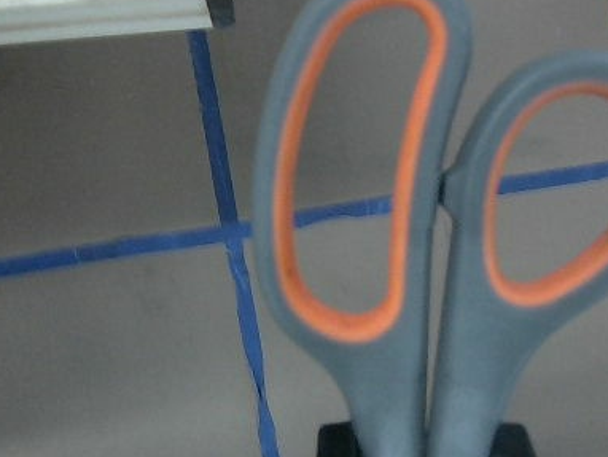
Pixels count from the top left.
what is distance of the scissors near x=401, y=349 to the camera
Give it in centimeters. About 13.7 cm.
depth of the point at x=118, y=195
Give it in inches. About 16.4 in.
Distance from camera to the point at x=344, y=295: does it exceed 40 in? No.
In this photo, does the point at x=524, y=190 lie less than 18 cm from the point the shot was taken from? No.
